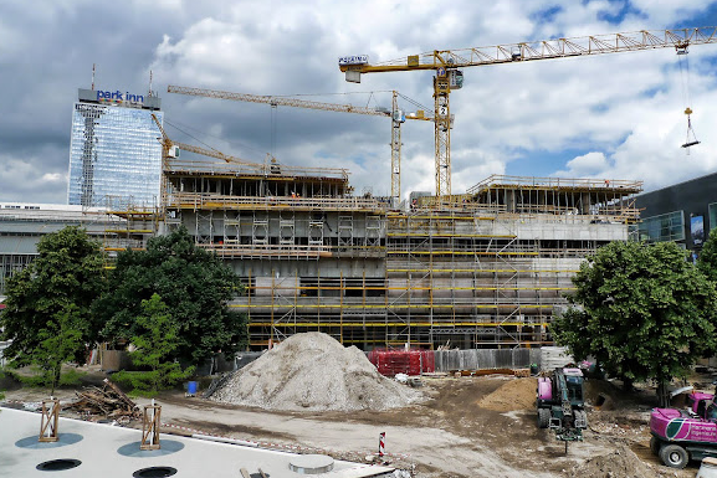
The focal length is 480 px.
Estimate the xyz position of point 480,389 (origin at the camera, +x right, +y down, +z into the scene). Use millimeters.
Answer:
(7500, 9261, 29486)

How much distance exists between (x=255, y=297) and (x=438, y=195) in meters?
30.3

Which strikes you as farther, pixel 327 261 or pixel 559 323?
pixel 327 261

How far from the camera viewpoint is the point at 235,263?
41.4 m

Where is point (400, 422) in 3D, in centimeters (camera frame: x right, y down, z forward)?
(208, 906, 2360)

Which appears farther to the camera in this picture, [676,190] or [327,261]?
[676,190]

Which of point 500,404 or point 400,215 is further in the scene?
point 400,215

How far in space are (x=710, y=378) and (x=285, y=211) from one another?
34.7m

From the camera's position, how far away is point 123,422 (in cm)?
2174

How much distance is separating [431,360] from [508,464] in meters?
18.9

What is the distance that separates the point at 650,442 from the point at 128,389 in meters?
27.3

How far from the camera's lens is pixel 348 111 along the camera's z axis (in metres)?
67.6

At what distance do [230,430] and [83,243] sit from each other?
55.7 feet

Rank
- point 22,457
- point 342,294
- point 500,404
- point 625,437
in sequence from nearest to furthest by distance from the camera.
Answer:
1. point 22,457
2. point 625,437
3. point 500,404
4. point 342,294

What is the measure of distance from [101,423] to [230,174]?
93.3 feet

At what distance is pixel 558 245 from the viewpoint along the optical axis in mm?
47609

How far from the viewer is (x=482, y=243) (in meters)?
45.5

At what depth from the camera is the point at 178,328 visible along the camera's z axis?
27.7 m

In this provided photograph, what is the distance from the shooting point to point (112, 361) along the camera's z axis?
3692 centimetres

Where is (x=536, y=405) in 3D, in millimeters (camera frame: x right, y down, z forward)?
(9252, 8670, 24916)

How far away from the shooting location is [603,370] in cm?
2735

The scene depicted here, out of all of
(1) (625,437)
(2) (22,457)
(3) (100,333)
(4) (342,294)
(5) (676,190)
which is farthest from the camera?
(5) (676,190)

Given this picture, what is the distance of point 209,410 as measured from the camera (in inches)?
1004
